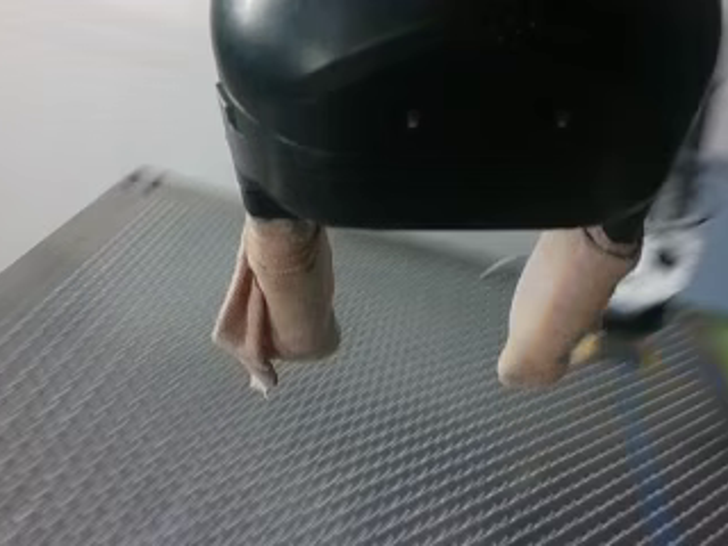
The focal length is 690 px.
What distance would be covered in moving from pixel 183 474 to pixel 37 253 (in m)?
0.361

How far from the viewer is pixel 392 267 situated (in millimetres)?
895

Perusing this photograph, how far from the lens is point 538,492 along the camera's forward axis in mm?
594

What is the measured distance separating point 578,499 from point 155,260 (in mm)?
522

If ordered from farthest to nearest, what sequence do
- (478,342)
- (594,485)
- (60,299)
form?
(478,342)
(60,299)
(594,485)

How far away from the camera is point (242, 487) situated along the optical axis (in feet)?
1.787

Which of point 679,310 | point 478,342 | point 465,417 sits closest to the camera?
point 465,417

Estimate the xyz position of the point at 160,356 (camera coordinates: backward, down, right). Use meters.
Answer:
(-0.663, 0.079, -0.193)

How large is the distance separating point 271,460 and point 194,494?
0.228 ft

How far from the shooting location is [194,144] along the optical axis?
145.6 centimetres

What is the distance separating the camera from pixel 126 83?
55.94 inches

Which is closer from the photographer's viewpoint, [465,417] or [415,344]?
[465,417]

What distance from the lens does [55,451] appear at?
54.5 centimetres

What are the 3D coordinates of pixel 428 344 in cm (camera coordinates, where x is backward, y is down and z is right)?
(-76.0, 7.9, 7.2)

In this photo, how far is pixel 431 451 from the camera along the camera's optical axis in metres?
0.615

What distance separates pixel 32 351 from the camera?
0.638m

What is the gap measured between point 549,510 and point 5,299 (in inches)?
21.75

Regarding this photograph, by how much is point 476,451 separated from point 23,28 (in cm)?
126.8

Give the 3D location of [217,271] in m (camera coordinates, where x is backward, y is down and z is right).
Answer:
(-0.812, -0.001, -0.171)

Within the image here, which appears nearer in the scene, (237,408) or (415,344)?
(237,408)

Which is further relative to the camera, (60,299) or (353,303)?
(353,303)

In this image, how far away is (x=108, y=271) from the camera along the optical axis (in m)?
0.768

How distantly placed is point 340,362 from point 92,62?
101.4cm
